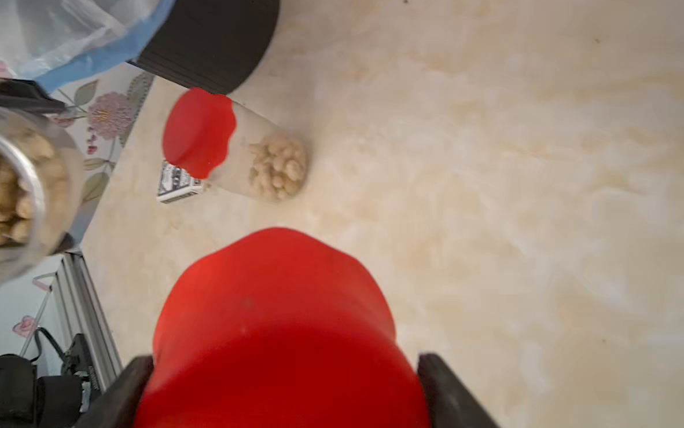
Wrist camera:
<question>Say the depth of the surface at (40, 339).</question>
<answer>71.0 cm</answer>
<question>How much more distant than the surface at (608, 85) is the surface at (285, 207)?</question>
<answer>14.1 cm</answer>
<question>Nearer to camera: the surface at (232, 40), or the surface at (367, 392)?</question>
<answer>the surface at (367, 392)</answer>
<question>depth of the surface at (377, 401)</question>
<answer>8.2 cm</answer>
